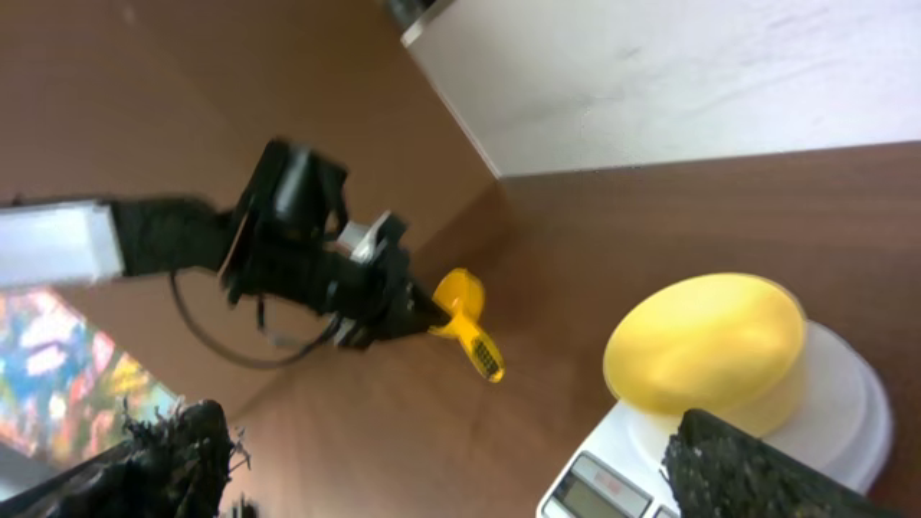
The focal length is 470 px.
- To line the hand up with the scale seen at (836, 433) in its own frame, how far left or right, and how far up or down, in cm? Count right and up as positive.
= 20.2, -11.7
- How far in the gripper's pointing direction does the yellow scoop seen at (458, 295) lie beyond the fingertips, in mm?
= 319
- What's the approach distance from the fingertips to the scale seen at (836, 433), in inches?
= 4.5
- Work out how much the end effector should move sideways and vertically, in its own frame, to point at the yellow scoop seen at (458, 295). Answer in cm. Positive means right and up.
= -0.1, -14.7
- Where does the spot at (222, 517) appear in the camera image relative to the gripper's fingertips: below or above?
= below
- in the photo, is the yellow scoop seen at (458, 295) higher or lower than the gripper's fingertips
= higher
